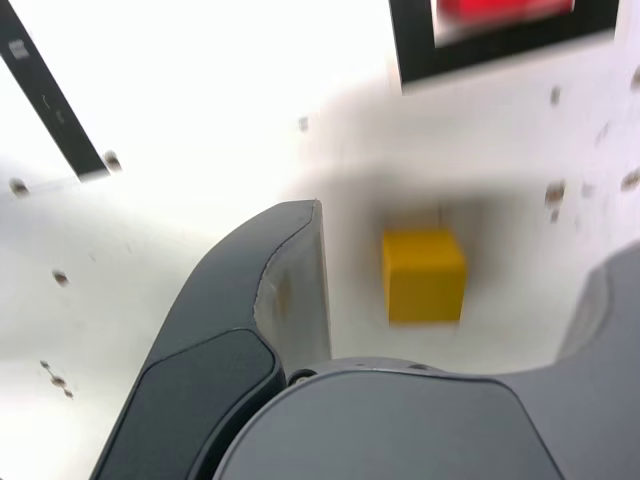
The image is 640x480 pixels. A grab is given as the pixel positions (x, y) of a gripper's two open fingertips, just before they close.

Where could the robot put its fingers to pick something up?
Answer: [[364, 268], [468, 263]]

